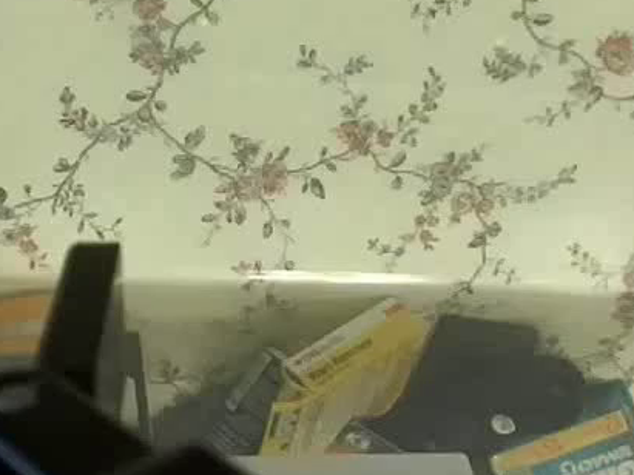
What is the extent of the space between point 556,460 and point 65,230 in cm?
32.9

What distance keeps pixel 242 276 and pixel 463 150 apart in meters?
0.138

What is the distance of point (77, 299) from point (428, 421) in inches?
21.90

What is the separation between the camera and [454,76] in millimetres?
572

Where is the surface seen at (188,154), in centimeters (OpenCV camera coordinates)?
(-6.6, -4.2, 57.1)

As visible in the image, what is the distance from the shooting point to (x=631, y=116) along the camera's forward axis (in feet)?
1.997

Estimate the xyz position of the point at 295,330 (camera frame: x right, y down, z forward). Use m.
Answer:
(-0.014, 0.053, 0.661)

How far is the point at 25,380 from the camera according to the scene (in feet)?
0.385

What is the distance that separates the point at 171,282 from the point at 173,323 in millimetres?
29

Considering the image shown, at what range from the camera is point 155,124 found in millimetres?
554

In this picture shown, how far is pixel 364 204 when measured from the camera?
614 millimetres

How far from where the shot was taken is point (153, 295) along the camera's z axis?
623 mm

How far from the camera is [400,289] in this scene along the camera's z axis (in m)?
0.657

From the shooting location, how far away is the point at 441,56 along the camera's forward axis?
0.563m

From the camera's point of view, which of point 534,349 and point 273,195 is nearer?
point 273,195

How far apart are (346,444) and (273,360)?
0.062m

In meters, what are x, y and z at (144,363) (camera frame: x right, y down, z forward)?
(-0.100, 0.072, 0.653)

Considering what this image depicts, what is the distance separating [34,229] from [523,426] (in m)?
0.315

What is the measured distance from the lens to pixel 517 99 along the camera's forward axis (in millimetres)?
588
